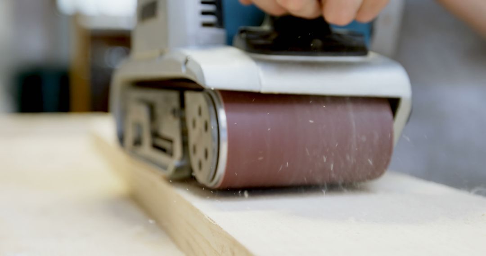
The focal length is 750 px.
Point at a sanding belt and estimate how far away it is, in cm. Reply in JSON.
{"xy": [305, 140], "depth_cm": 33.1}
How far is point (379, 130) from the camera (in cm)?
34.0
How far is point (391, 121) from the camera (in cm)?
34.3
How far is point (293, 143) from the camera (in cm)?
33.0
